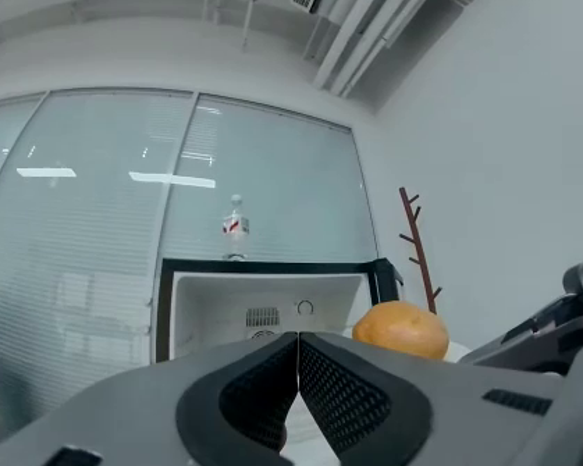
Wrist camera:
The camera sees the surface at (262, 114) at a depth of 117.7 centimetres.
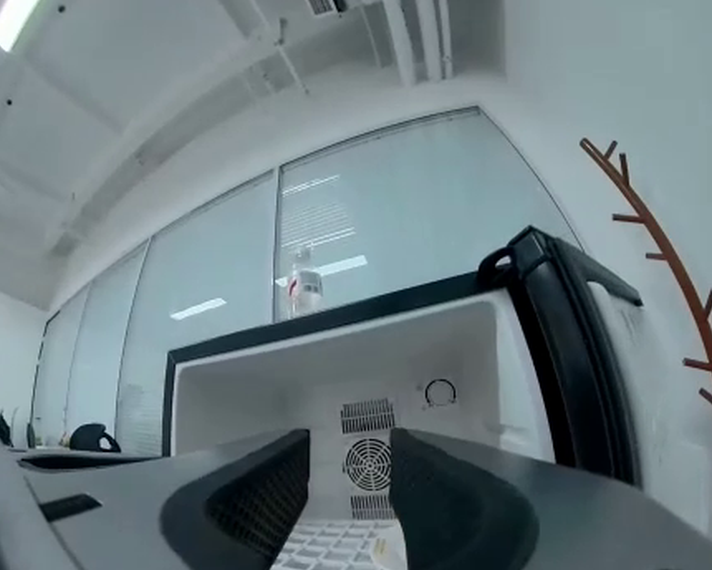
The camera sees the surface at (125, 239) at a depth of 168.1 centimetres.
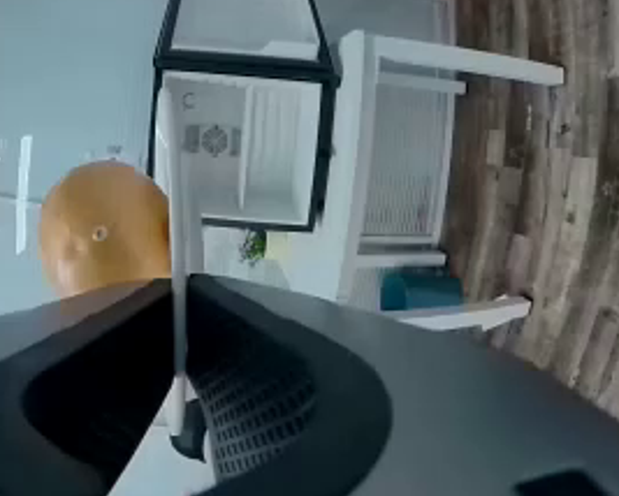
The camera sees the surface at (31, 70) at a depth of 97.0 centimetres.
